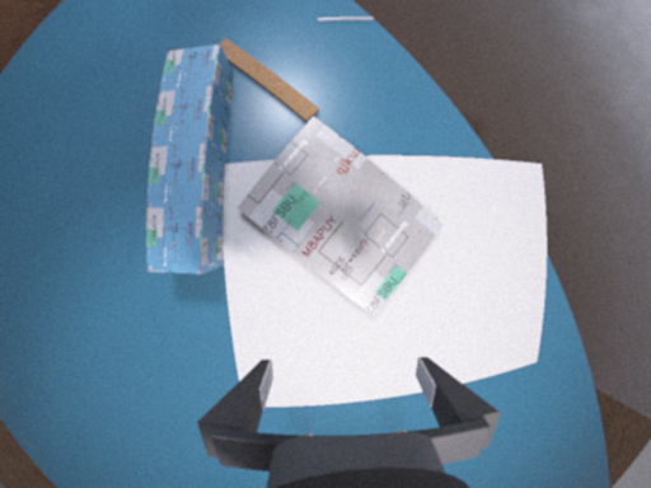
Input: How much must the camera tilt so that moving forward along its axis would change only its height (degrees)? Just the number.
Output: 4
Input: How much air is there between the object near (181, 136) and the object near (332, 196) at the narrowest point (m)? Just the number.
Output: 0.020
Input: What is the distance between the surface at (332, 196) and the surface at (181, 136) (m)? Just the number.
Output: 0.164
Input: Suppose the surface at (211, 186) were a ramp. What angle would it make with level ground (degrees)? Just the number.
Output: 90
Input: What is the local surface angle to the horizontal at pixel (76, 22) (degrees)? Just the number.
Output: 0
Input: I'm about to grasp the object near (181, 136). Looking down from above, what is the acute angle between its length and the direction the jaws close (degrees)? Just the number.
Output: 89
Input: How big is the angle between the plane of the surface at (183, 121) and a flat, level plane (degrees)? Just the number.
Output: 0
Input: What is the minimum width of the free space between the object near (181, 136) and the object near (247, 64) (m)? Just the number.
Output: 0.008
